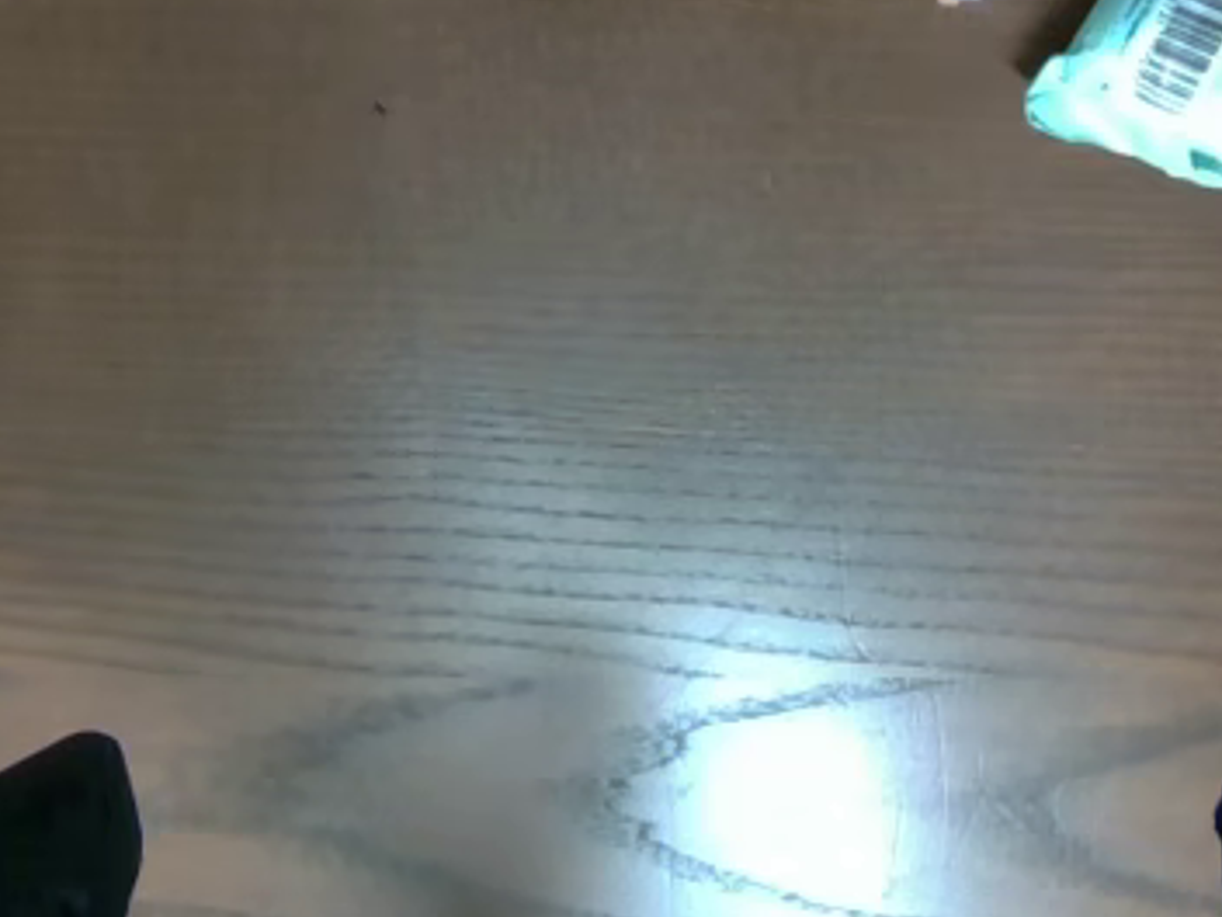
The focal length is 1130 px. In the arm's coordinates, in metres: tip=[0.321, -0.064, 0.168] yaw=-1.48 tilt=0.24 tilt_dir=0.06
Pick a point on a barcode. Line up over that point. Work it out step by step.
Barcode: pixel (1195, 15)
Going straight down, the gripper lands at: (660, 386)
Error right in the picture ≈ 0.102 m
Error up in the picture ≈ 0.082 m
Picture right, in the arm's axes = (cos(yaw), sin(yaw)) = (cos(-1.48), sin(-1.48)) = (0.091, -0.996)
Picture up, in the arm's axes = (-sin(yaw), cos(yaw)) = (0.996, 0.091)
Move = error right × picture right + error up × picture up = 0.102 × (0.091, -0.996) + 0.082 × (0.996, 0.091) = (0.091, -0.094) m
Target = tip + move = (0.321, -0.064) + (0.091, -0.094) = (0.412, -0.158) m
Length of the move = √(0.091² + (-0.094)²) = 0.131 m
Lined up before the move (within 0.02 m)? 0.131 ≥ 0.02, so no
